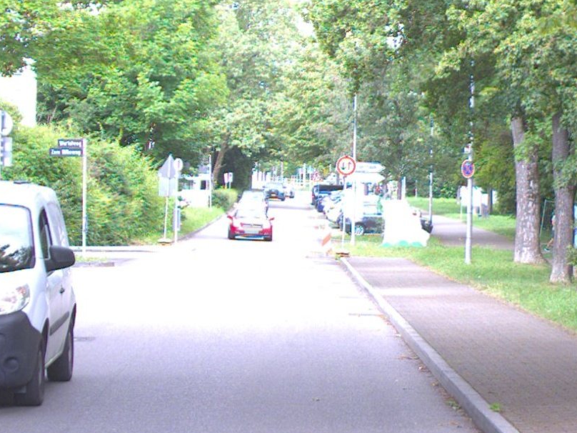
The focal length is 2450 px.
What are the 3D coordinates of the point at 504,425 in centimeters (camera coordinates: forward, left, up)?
(1694, -150, -144)

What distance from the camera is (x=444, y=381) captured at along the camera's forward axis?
74.6ft

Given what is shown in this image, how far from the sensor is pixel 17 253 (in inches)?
838

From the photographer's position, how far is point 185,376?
23.0m

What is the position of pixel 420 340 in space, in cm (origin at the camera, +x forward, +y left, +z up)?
(2952, -159, -149)

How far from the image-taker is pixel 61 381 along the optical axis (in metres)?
19.6

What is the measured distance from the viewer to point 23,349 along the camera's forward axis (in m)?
19.1

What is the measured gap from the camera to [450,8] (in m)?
42.7

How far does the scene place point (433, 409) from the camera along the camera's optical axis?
19.6 meters

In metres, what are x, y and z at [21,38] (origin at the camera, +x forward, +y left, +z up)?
(60.58, 6.59, 4.36)

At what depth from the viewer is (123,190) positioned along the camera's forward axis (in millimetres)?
76881

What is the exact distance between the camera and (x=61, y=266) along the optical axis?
20.0m
